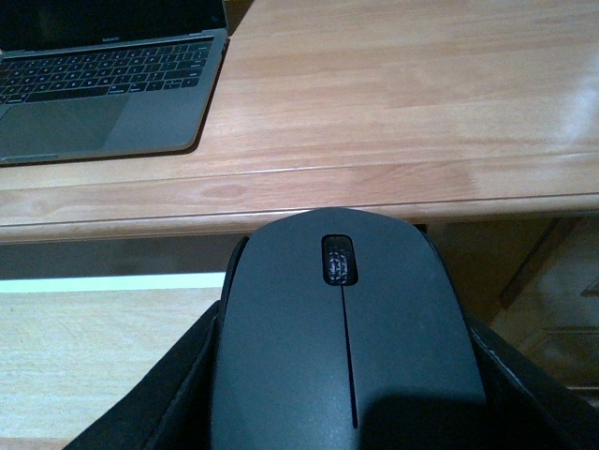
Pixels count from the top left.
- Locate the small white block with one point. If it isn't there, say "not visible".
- not visible
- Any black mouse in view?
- Yep
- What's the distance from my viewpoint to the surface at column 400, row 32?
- ~40.5 cm
